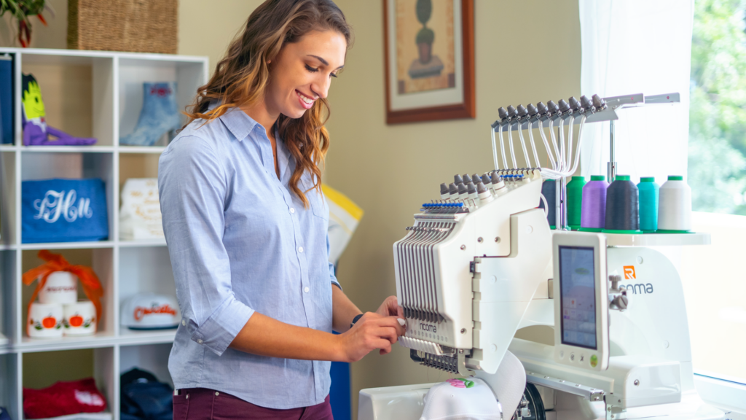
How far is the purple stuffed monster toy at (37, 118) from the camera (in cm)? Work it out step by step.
Endpoints: (23, 139), (96, 139)
Real size ≈ 26.8 cm
Apparent size = 96 - 23 = 73 px
Focal length ≈ 650 px
Distance from the camera = focal length · real size / apparent size = 650 · 26.8 / 73 = 238.6 cm
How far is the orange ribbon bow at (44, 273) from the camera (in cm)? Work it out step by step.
Endpoints: (23, 283), (100, 283)
Real size ≈ 29.9 cm
Apparent size = 100 - 23 = 77 px
Distance from the camera = focal length · real size / apparent size = 650 · 29.9 / 77 = 252.4 cm
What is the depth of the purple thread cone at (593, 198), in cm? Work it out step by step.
Endpoints: (597, 175), (591, 228)
Real size ≈ 10.2 cm
Apparent size = √((597 - 591)² + (228 - 175)²) = 53 px
Distance from the camera = focal length · real size / apparent size = 650 · 10.2 / 53 = 125.1 cm
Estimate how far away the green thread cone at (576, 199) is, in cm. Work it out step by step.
Endpoints: (577, 176), (571, 228)
Real size ≈ 10.8 cm
Apparent size = √((577 - 571)² + (228 - 176)²) = 52 px
Distance from the camera = focal length · real size / apparent size = 650 · 10.8 / 52 = 135.0 cm
